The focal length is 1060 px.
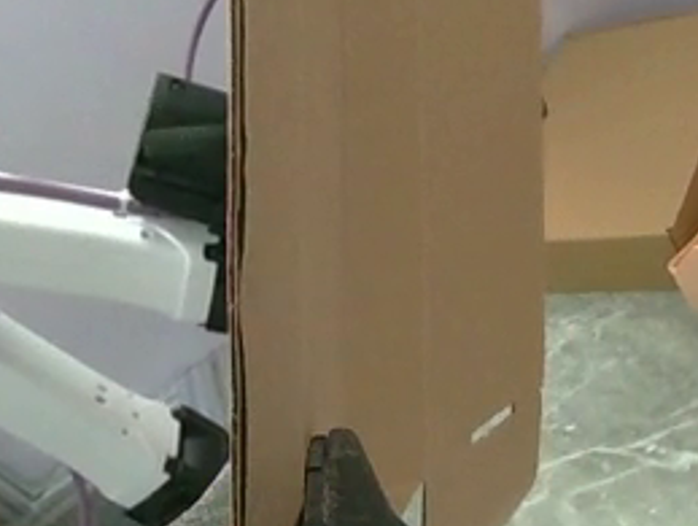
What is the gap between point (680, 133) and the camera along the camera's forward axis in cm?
80.6

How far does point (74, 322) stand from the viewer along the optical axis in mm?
1023

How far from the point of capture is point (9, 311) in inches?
39.39

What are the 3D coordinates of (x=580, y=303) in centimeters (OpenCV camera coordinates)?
(18.2, 3.2, 83.4)

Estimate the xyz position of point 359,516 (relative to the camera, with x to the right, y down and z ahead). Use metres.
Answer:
(0.001, 0.025, 0.103)

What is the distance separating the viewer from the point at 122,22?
34.25 inches

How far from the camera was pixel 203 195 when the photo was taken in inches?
22.52

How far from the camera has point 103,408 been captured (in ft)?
2.28

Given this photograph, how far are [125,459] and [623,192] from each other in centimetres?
41.1

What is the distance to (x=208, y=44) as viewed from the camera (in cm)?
90.9

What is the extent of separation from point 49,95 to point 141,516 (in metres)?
0.36

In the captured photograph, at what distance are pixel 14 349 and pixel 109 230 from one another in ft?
0.36

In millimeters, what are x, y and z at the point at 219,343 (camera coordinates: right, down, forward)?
(-131, 83, 1073)

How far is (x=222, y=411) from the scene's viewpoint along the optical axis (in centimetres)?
99.2

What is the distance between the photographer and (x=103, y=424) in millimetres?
692
